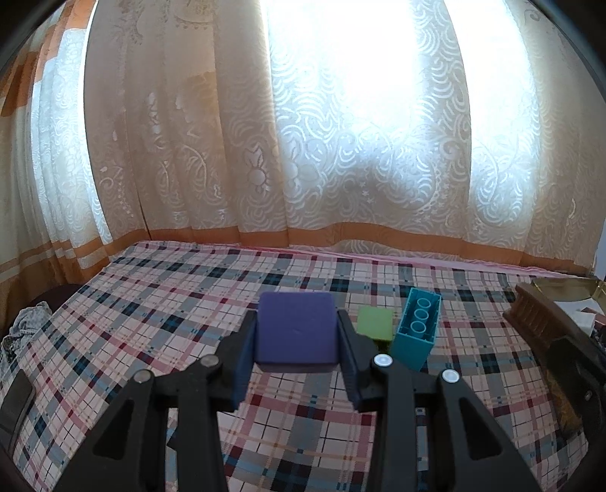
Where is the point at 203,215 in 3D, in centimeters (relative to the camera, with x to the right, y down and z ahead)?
(-16.2, -7.6, 37.5)

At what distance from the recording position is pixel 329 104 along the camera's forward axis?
0.820ft

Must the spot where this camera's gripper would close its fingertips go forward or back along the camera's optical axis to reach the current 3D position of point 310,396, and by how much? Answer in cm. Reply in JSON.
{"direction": "forward", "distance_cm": 2.4}

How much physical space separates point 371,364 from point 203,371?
0.201 feet

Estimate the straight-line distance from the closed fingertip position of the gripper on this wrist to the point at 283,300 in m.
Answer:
0.022

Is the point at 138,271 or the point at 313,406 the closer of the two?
the point at 313,406

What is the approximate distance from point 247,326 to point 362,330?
0.107 m

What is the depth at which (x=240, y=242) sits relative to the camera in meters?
0.380

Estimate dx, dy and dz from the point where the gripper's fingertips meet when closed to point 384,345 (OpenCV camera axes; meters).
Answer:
(0.070, 0.034, 0.035)

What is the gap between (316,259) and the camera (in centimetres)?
32.9

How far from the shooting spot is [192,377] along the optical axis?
6.8 cm

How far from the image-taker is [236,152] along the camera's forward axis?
0.291 m

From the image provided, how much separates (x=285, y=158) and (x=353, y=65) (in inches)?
6.75

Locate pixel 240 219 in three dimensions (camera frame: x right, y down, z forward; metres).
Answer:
(-0.090, -0.064, 0.360)

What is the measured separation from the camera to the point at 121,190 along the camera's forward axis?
1.204 feet

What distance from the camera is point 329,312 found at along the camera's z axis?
0.355ft

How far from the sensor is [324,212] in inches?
13.07

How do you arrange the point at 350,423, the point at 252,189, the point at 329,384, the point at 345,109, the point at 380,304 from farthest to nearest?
the point at 252,189 > the point at 345,109 > the point at 380,304 > the point at 329,384 > the point at 350,423

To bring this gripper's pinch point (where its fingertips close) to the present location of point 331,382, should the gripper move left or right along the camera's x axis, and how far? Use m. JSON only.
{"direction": "right", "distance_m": 0.029}

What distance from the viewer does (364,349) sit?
0.086 meters

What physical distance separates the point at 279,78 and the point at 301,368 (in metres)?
0.296

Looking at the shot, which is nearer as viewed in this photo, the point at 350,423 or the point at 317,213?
the point at 350,423

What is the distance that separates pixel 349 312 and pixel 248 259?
0.175m

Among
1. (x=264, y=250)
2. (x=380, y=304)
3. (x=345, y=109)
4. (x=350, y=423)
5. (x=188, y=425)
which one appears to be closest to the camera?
(x=188, y=425)

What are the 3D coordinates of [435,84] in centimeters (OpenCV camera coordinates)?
(16.8, -21.0, 18.1)

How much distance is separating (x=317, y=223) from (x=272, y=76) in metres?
0.218

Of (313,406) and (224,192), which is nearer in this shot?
(313,406)
